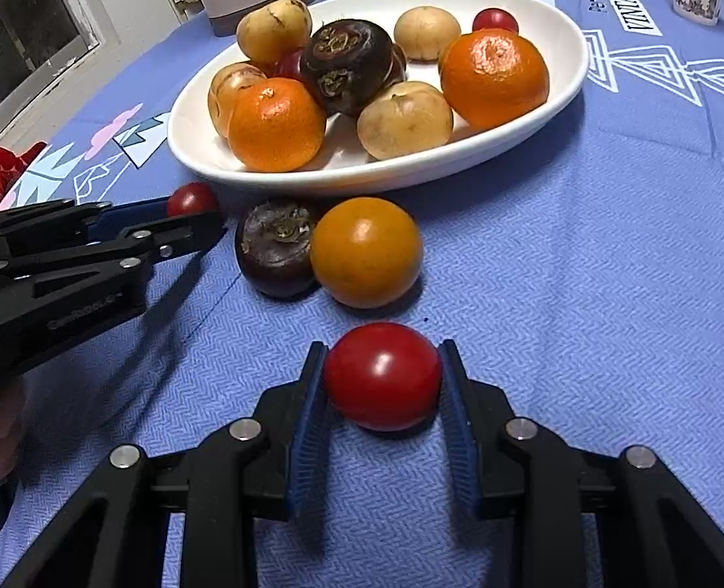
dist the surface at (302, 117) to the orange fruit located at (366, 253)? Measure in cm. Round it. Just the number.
8
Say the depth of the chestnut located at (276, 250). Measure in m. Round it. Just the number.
0.15
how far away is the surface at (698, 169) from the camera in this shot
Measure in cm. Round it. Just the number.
14
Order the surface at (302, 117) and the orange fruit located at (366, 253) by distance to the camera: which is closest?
orange fruit located at (366, 253)
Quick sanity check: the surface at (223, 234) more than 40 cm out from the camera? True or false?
false
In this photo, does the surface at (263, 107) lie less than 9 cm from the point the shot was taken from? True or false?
false
